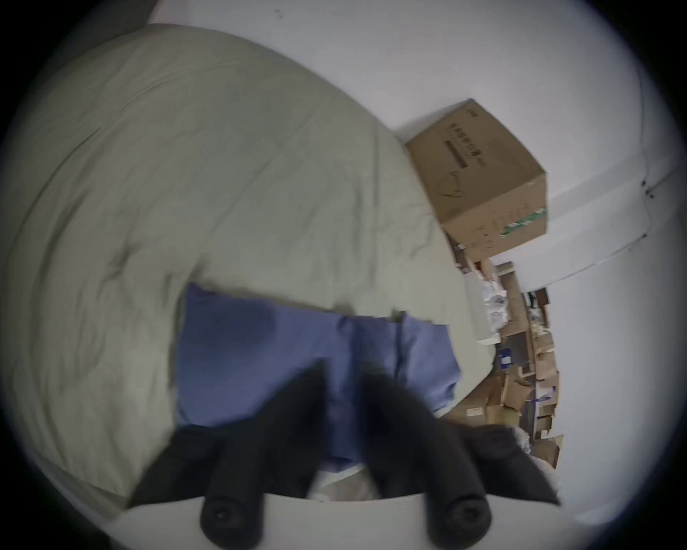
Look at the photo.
**Question:** Say whether the spot at [312, 275] sits closer to the lens than the spot at [488, 383] does. Answer yes or no.
**Answer:** Yes

**Question:** Say whether the spot at [231, 204] sits closer to the lens than the spot at [263, 114] does. Answer yes or no.
**Answer:** Yes

**Question:** Say whether the spot at [363, 103] sits closer to the lens than the spot at [292, 309] does. Answer yes or no.
**Answer:** No

**Question:** Looking at this photo, what's the depth of the spot at [224, 167]? Roughly is fine. Reply in plain English.
**Answer:** The spot at [224, 167] sits about 20 cm away.

**Question:** Can you measure the spot at [263, 114] to the spot at [231, 204]? Roughly is fine. Reply in plain English.
**Answer:** About 22 cm, straight-line.

**Question:** Estimate how far the spot at [488, 383] lies from the spot at [363, 103] in the physical scene. Roughly is fine. Reply in plain English.
**Answer:** It comes to 184 cm.

